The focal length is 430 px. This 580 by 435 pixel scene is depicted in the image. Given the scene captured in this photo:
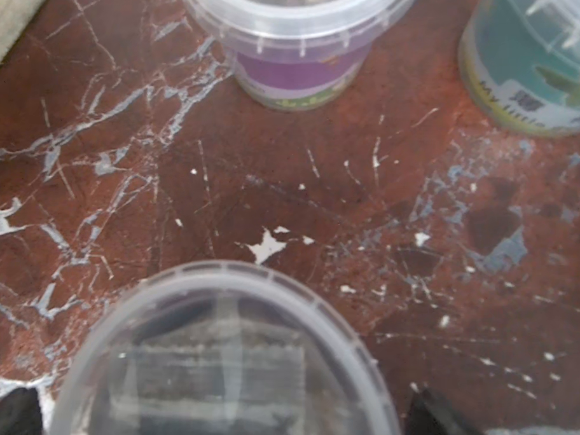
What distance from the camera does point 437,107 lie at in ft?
0.54

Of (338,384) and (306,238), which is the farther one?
(306,238)

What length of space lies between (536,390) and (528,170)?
6.4cm

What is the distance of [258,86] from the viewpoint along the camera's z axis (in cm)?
14.4

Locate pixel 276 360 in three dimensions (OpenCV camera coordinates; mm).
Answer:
(-3, 26, 91)

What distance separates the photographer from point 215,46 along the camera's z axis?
0.17 m

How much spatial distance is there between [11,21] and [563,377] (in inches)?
9.28

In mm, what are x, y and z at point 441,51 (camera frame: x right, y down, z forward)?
(56, -59, 166)

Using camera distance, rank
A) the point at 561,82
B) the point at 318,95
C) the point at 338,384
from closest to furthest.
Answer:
1. the point at 338,384
2. the point at 561,82
3. the point at 318,95

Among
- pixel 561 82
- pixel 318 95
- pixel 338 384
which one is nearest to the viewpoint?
pixel 338 384

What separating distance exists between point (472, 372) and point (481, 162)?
64mm

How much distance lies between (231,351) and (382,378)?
0.244 feet

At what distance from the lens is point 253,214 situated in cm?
15.7

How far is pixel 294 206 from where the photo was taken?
0.16 meters

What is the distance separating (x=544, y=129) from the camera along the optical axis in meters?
0.15

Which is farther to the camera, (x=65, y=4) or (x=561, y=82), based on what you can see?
(x=65, y=4)

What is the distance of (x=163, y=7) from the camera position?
0.553 ft

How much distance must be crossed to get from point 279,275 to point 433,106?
80mm

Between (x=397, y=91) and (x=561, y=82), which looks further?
(x=397, y=91)

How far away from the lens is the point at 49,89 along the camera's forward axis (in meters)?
0.16

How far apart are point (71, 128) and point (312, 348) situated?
13.0 centimetres

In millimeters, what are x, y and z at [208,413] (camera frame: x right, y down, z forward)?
(-17, 37, 91)

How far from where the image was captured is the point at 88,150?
16.0 cm
